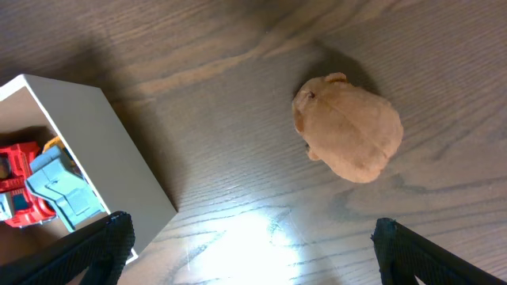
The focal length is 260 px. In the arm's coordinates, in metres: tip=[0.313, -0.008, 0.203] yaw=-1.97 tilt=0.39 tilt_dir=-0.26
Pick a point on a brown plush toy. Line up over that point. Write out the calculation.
Brown plush toy: pixel (347, 123)
Spot straight below the gripper: (262, 162)
Error right in the picture ≈ 0.075 m
Error up in the picture ≈ 0.046 m
Picture right, in the arm's axes = (cos(yaw), sin(yaw)) = (cos(-1.97), sin(-1.97)) = (-0.389, -0.921)
Picture up, in the arm's axes = (-sin(yaw), cos(yaw)) = (0.921, -0.389)
Move = error right × picture right + error up × picture up = 0.075 × (-0.389, -0.921) + 0.046 × (0.921, -0.389) = (0.013, -0.087) m
New position = tip + move = (0.313, -0.008) + (0.013, -0.087) = (0.326, -0.095) m
Distance to move = √(0.013² + (-0.087)²) = 0.088 m
Already lined up (within 0.02 m)? 0.088 ≥ 0.02, so no
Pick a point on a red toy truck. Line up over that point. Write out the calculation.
Red toy truck: pixel (34, 212)
Spot straight below the gripper: (262, 162)
Error right in the picture ≈ -0.235 m
Error up in the picture ≈ -0.048 m
Picture right, in the arm's axes = (cos(yaw), sin(yaw)) = (cos(-1.97), sin(-1.97)) = (-0.389, -0.921)
Picture up, in the arm's axes = (-sin(yaw), cos(yaw)) = (0.921, -0.389)
Move = error right × picture right + error up × picture up = -0.235 × (-0.389, -0.921) + (-0.048) × (0.921, -0.389) = (0.047, 0.235) m
New position = tip + move = (0.313, -0.008) + (0.047, 0.235) = (0.360, 0.227) m
Distance to move = √(0.047² + 0.235²) = 0.240 m
Already lined up (within 0.02 m)? 0.240 ≥ 0.02, so no
